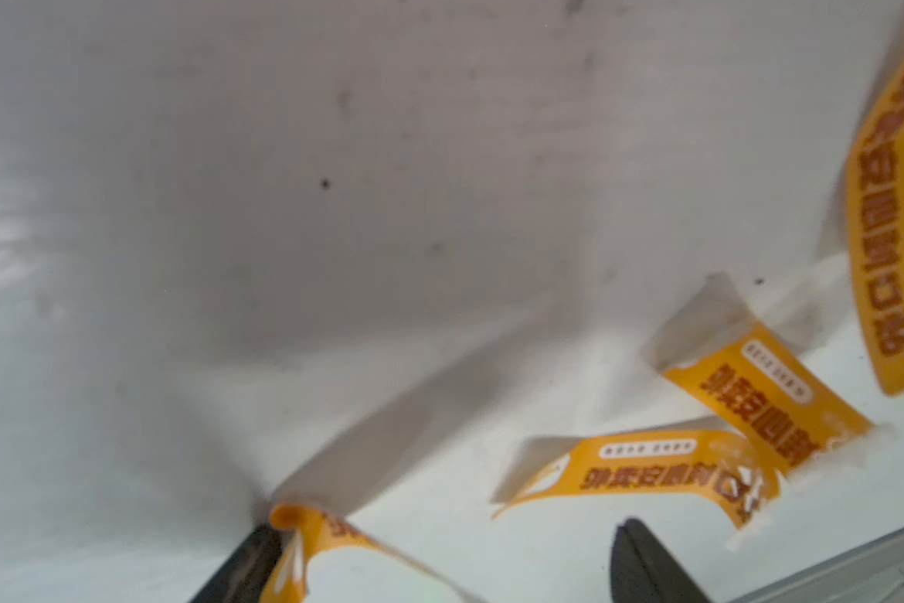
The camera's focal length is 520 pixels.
If the gripper moves 70 millimetres in the direction it points, is it still short of the orange label @ (x=750, y=380), or not? (yes/no) no
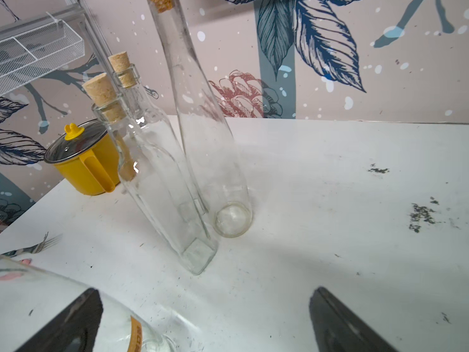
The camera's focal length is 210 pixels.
If the gripper moves 300 millimetres in the direction it points, is it still short of the bottle @ (x=151, y=177), or not? (yes/no) no
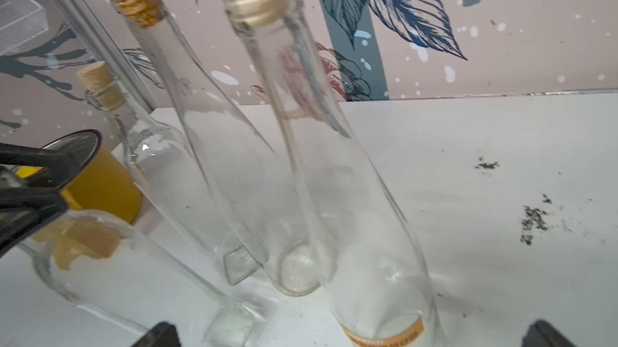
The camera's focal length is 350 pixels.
If the gripper moves 40 millimetres in the direction it points, is it still short of the orange label @ (x=379, y=345), or not? (yes/no) yes
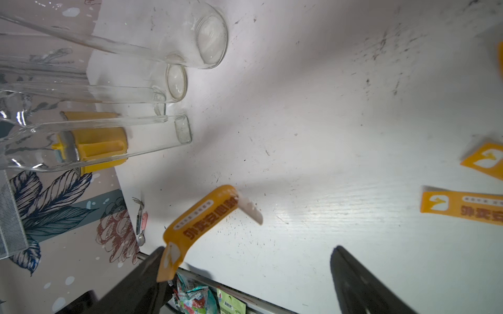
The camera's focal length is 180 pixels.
If the gripper moves 27 millimetres in the direction it points, is it still short of the orange label @ (x=446, y=202), or not? (yes/no) yes
